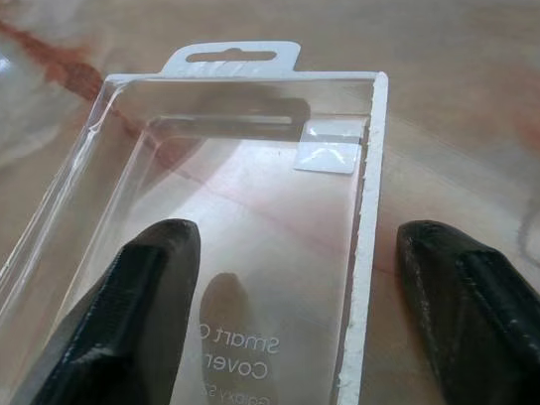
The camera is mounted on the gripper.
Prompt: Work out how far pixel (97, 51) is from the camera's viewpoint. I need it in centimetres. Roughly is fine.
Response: 18

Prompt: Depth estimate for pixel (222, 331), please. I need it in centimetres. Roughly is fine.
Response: 11

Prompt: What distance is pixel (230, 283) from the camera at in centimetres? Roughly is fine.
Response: 11

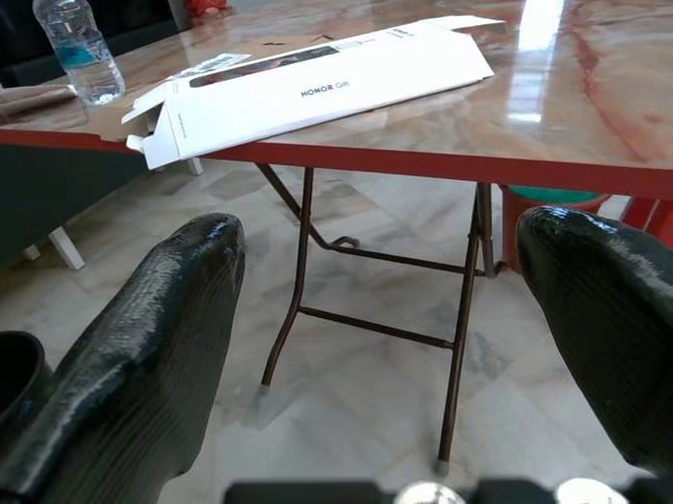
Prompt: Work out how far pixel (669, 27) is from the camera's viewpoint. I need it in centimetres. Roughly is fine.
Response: 41

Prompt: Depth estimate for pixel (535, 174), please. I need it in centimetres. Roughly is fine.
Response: 24

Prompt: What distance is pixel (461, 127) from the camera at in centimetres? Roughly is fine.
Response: 28

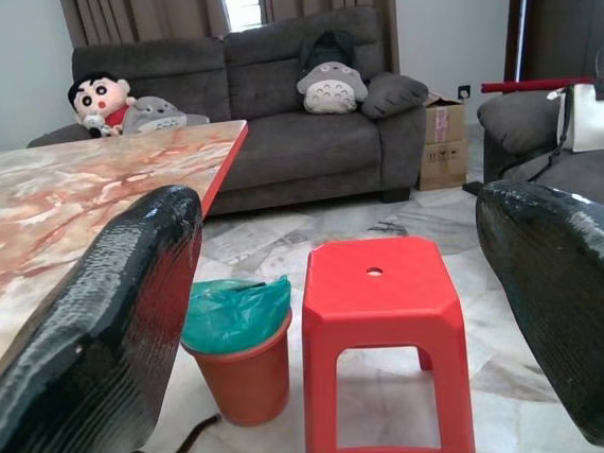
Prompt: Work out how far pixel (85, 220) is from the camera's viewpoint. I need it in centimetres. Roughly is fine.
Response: 45

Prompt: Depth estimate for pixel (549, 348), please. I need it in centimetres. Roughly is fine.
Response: 8

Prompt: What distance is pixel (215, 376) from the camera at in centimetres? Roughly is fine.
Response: 93

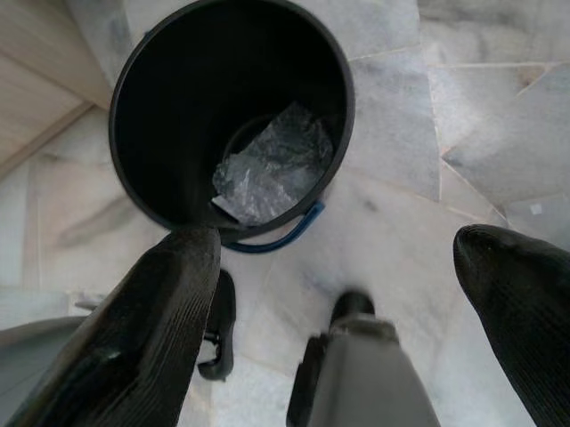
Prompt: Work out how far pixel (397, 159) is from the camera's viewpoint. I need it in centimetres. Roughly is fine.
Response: 63

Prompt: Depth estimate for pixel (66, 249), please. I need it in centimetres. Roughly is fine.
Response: 76

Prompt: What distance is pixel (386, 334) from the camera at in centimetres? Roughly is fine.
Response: 27

